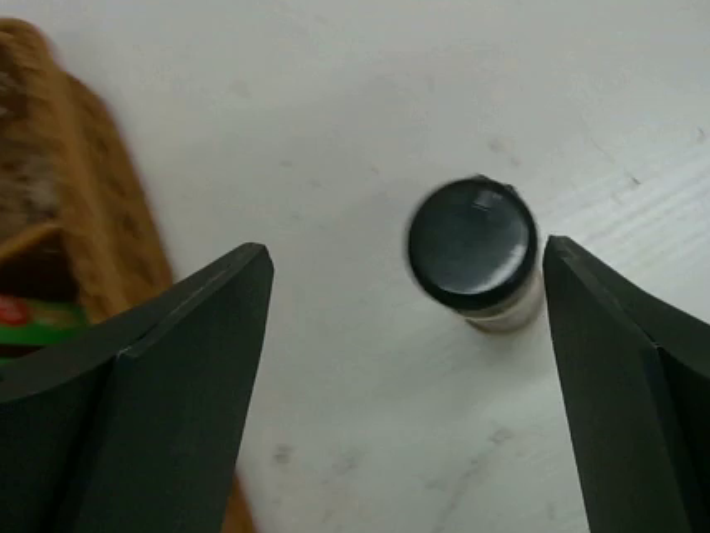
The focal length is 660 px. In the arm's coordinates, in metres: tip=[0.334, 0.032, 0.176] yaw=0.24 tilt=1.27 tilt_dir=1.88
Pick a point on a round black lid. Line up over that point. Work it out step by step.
Round black lid: at (470, 238)
Where the gripper would land: (451, 297)
Error right in the image ≈ 0.007 m
Error up in the image ≈ 0.017 m
Image right, in the arm's axes = (cos(yaw), sin(yaw)) = (cos(0.24), sin(0.24)) = (0.971, 0.238)
Image up, in the arm's axes = (-sin(yaw), cos(yaw)) = (-0.238, 0.971)
Move = error right * image right + error up * image up = 0.007 * (0.971, 0.238) + 0.017 * (-0.238, 0.971) = (0.003, 0.018) m
New position = tip + move = (0.334, 0.032) + (0.003, 0.018) = (0.337, 0.050) m
Length of the move = sqrt(0.003^2 + 0.018^2) = 0.018 m
Lined up to begin with (within 0.02 m)? 0.018 < 0.02, so yes
